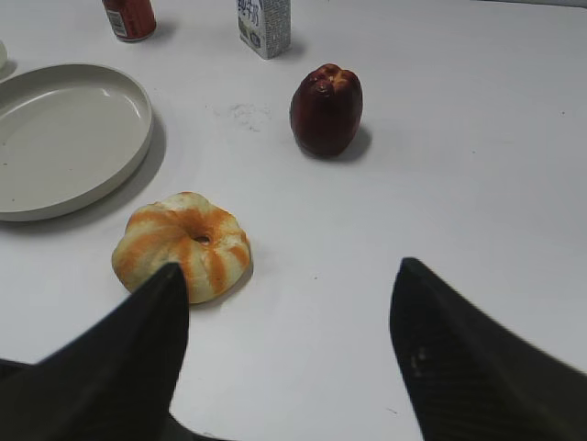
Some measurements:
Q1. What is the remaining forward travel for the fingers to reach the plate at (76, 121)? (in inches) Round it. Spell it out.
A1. Fifteen inches.

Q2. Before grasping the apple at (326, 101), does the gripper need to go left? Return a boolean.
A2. False

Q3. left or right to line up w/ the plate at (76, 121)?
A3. Left.

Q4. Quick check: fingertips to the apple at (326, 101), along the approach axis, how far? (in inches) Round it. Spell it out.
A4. Twelve inches.

